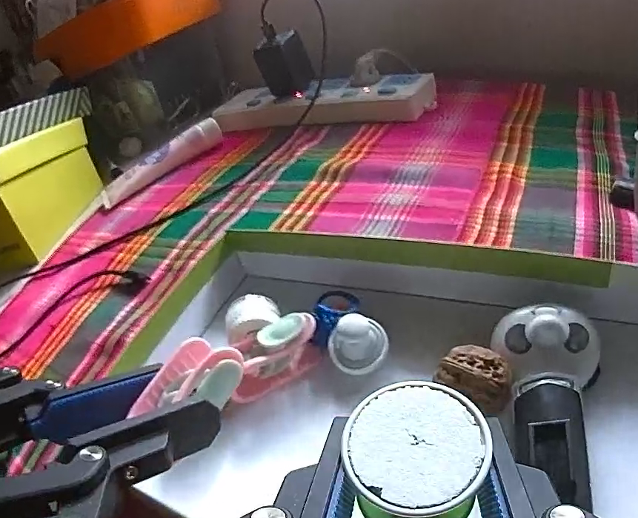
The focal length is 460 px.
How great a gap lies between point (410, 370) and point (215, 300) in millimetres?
121

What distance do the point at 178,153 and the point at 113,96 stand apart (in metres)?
0.20

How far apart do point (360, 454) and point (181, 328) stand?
0.16 metres

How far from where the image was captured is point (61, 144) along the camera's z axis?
1.485 ft

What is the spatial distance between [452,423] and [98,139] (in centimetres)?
64.2

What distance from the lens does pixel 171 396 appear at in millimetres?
151

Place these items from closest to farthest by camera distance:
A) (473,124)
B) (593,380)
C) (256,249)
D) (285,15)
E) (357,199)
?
(593,380)
(256,249)
(357,199)
(473,124)
(285,15)

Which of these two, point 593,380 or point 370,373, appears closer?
point 593,380

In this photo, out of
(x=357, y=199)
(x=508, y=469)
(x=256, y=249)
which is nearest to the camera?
(x=508, y=469)

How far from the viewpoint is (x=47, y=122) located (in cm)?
44.2

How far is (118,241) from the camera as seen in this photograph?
378 mm

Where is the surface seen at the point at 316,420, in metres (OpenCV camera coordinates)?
(-0.003, 0.068, 0.184)

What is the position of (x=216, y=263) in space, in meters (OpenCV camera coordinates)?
(-0.059, 0.002, 0.255)

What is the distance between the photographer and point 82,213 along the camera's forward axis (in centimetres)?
47.3

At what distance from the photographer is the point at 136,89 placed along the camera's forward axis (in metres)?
0.54

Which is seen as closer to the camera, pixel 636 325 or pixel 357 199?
pixel 636 325

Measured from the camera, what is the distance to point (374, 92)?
425mm

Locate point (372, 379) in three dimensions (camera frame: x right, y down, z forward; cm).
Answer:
(2.2, 5.2, 19.2)

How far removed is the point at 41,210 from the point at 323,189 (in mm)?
319

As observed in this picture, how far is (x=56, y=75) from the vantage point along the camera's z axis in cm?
53.5

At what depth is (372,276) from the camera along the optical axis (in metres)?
0.23

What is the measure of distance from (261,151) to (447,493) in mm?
403

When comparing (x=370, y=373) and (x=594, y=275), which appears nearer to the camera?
(x=594, y=275)
